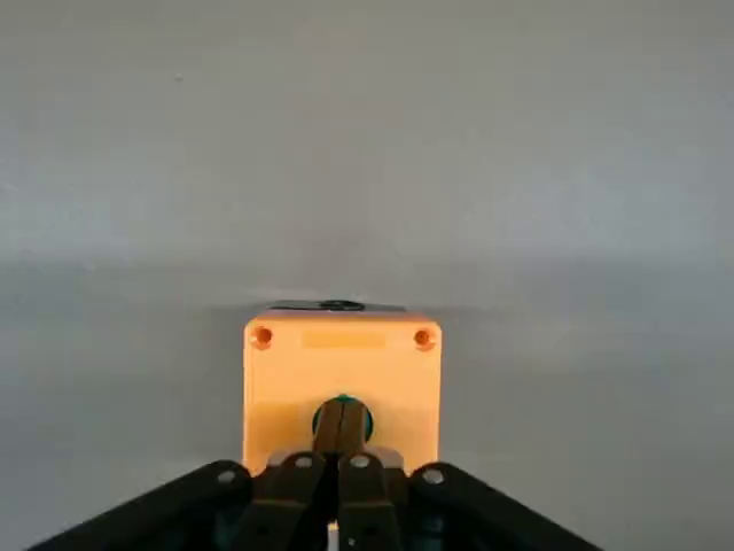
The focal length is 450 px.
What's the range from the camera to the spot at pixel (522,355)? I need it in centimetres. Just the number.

24.0

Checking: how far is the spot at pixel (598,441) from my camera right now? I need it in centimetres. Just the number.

24.6

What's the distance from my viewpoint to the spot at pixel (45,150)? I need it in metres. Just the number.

0.218

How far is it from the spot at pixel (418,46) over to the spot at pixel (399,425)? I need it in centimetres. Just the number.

18.5

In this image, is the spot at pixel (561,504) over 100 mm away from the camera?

yes

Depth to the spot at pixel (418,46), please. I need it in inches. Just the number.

8.9

